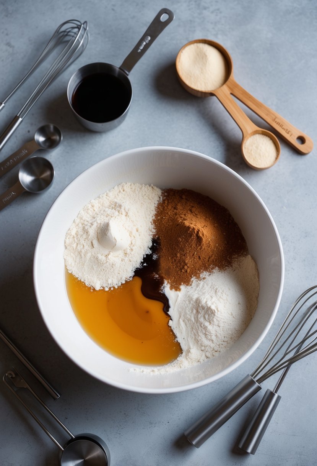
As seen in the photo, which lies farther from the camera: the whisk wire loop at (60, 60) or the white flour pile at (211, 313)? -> the whisk wire loop
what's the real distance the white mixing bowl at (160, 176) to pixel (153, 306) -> around 139mm
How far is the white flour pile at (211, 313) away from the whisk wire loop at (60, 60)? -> around 334mm
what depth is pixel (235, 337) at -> around 569mm
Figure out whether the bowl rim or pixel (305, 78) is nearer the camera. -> the bowl rim
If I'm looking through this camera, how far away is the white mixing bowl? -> around 610mm
